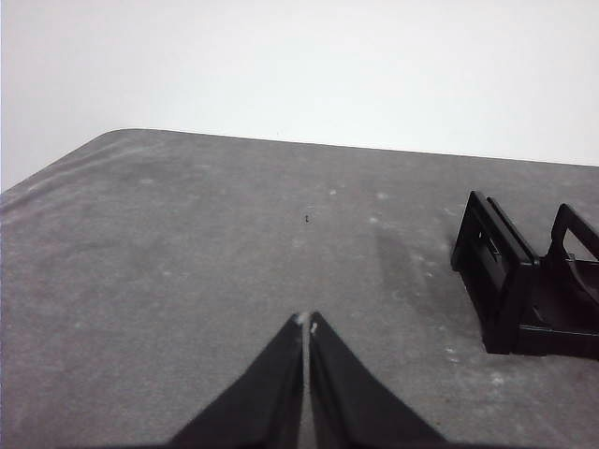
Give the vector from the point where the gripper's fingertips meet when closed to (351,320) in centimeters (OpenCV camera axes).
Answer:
(3.4, 4.5, 21.0)

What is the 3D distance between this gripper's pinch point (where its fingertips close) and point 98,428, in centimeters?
18.5

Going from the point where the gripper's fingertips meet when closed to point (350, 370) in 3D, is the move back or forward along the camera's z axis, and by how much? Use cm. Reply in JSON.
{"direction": "back", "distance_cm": 3.5}

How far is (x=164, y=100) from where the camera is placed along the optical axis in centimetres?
71.9

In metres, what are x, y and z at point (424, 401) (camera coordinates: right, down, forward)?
(0.074, 0.112, 0.270)

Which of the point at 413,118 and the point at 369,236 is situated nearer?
the point at 369,236

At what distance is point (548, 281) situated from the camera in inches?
15.39

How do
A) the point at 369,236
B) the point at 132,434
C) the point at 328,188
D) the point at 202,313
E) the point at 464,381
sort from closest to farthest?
the point at 132,434 → the point at 464,381 → the point at 202,313 → the point at 369,236 → the point at 328,188

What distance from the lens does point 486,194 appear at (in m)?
0.58

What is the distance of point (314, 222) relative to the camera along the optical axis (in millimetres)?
475

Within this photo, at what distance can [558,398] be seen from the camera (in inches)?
10.99

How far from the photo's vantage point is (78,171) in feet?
1.82

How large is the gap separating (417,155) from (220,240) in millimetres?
416

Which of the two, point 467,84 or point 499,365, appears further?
point 467,84

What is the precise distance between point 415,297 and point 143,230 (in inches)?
10.76

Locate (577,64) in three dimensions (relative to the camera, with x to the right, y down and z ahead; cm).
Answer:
(41.3, -24.7, 65.1)

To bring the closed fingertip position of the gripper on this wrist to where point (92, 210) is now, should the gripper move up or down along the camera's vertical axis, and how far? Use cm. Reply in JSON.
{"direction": "up", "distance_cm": 4.5}

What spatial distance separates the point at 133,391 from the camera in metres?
0.26

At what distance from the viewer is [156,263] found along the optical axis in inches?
15.11

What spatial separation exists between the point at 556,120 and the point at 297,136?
1.391 feet

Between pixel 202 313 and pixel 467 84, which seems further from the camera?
pixel 467 84

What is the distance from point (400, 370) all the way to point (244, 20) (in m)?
0.57

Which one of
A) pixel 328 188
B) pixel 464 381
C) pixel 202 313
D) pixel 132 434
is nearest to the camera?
pixel 132 434

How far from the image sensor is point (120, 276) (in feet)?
1.20

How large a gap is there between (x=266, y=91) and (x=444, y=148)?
0.32 metres

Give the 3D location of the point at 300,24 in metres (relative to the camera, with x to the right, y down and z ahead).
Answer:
(-0.009, -0.306, 0.650)

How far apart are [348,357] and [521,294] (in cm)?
23.9
